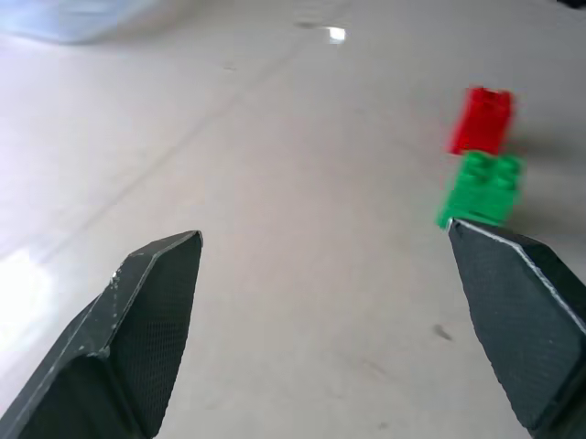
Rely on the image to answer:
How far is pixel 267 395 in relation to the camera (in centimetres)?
15.9

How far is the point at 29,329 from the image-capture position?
0.185 metres

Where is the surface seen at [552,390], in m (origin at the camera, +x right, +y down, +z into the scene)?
(0.046, 0.030, 0.063)

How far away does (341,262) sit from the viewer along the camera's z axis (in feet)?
0.671

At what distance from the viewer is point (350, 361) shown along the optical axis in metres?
0.168

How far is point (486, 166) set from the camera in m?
0.200

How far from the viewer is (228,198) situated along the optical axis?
0.242 metres

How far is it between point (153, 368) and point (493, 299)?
0.242 ft

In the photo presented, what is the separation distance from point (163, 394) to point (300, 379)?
4.02 inches

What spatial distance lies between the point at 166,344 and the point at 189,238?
0.092ft

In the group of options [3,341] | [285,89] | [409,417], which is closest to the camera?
[409,417]

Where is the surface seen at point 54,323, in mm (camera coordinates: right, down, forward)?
(-125, 54, 187)

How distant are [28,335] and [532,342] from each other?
21.8 centimetres

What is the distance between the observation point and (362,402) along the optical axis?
0.156 metres

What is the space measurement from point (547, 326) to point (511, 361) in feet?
0.046

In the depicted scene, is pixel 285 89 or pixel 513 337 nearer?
pixel 513 337

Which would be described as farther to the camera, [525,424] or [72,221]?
[72,221]

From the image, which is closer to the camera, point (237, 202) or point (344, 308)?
point (344, 308)

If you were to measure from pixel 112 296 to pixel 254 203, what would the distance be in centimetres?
17.4

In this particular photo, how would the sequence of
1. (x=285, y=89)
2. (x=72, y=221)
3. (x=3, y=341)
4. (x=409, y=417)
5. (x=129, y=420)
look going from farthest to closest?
(x=285, y=89)
(x=72, y=221)
(x=3, y=341)
(x=409, y=417)
(x=129, y=420)

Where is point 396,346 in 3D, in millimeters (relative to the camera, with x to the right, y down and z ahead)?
(49, 60, 172)

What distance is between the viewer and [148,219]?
0.764 feet

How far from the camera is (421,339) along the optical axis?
173mm
